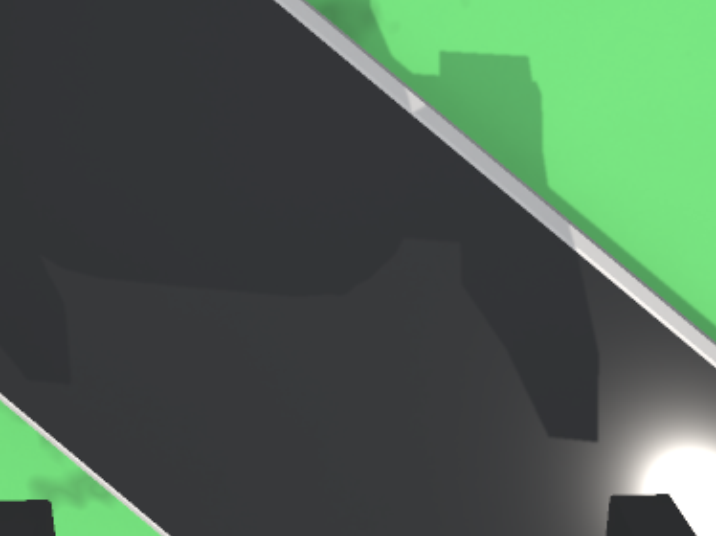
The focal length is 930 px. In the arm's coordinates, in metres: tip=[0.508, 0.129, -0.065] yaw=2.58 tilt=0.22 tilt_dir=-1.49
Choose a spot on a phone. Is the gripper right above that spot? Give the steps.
Phone: at (326, 312)
Spot straight below the gripper: (348, 450)
Gap right in the picture ≈ -0.003 m
Gap up in the picture ≈ 0.019 m
Picture right, in the arm's axes = (cos(yaw), sin(yaw)) = (cos(2.58), sin(2.58)) = (-0.846, 0.533)
Picture up, in the arm's axes = (-sin(yaw), cos(yaw)) = (-0.533, -0.846)
Move = gap right * picture right + gap up * picture up = -0.003 * (-0.846, 0.533) + 0.019 * (-0.533, -0.846) = (-0.008, -0.018) m
New position = tip + move = (0.508, 0.129) + (-0.008, -0.018) = (0.500, 0.111) m
Length of the move = sqrt((-0.008)^2 + (-0.018)^2) = 0.01970 m
Lined up (within 0.02 m)? 0.01970 < 0.02, so yes
